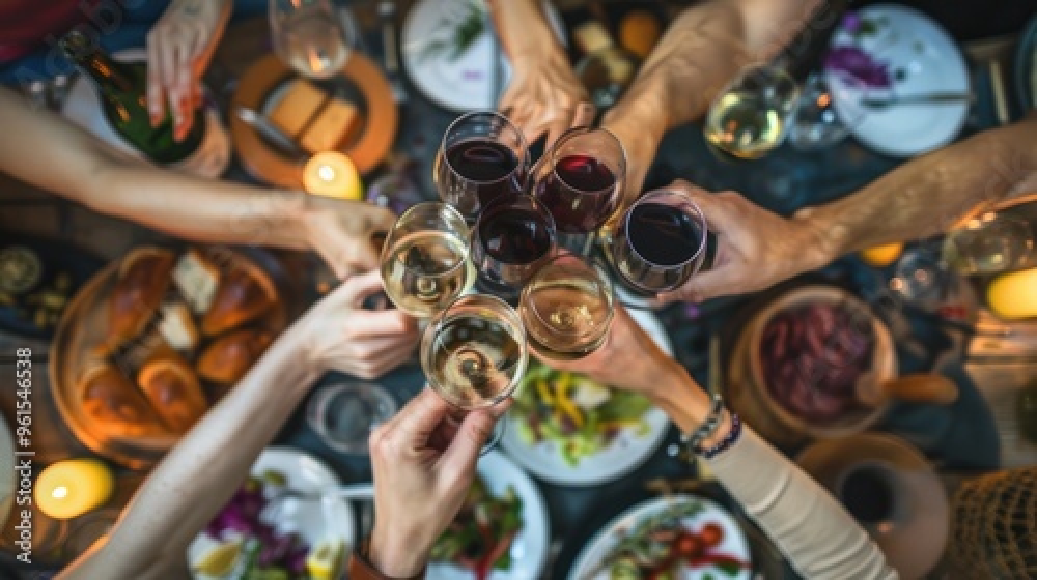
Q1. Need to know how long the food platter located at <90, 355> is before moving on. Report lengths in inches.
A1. about 11.8 inches

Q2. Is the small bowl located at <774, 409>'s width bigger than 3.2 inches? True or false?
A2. true

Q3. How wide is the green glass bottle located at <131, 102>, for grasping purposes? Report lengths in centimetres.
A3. about 6.1 centimetres

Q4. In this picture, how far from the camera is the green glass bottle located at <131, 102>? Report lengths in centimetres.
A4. about 115.1 centimetres

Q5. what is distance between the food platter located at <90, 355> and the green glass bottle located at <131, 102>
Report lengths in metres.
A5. about 0.301 metres

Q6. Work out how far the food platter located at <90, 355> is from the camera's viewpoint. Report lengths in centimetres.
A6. about 111.0 centimetres

